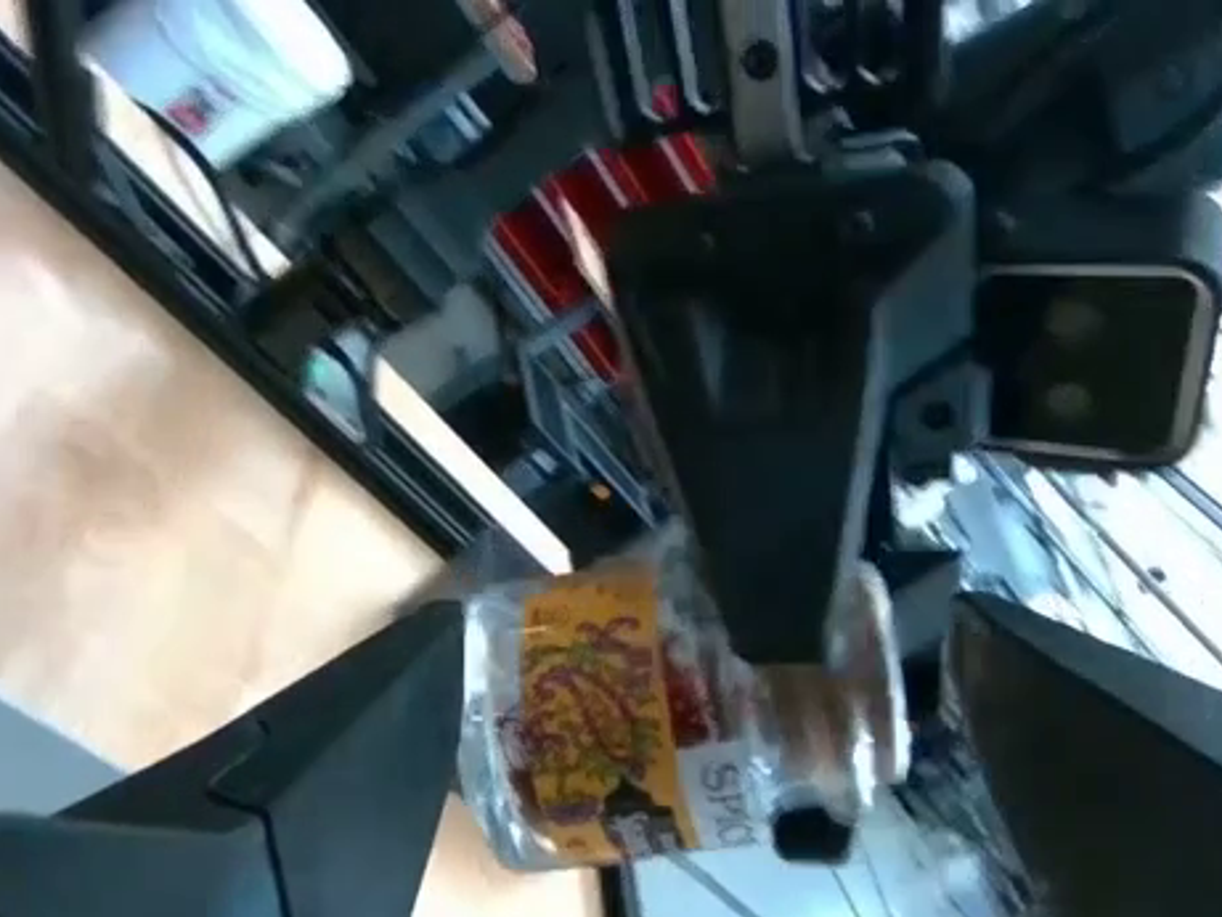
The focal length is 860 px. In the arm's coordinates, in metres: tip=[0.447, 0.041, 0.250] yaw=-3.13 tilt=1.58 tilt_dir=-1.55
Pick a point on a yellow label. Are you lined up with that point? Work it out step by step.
Yellow label: at (611, 703)
Where the gripper would land if lowered vertically: (699, 626)
Error right in the image ≈ 0.001 m
Error up in the image ≈ -0.001 m
Image right, in the arm's axes = (cos(yaw), sin(yaw)) = (cos(-3.13), sin(-3.13)) = (-1.000, -0.012)
Image up, in the arm's axes = (-sin(yaw), cos(yaw)) = (0.012, -1.000)
Move = error right × image right + error up × image up = 0.001 × (-1.000, -0.012) + (-0.001) × (0.012, -1.000) = (-0.001, 0.001) m
Target = tip + move = (0.447, 0.041) + (-0.001, 0.001) = (0.446, 0.042) m
Length of the move = √((-0.001)² + 0.001²) = 0.001 m
Lined up (within 0.02 m)? 0.001 < 0.02, so yes
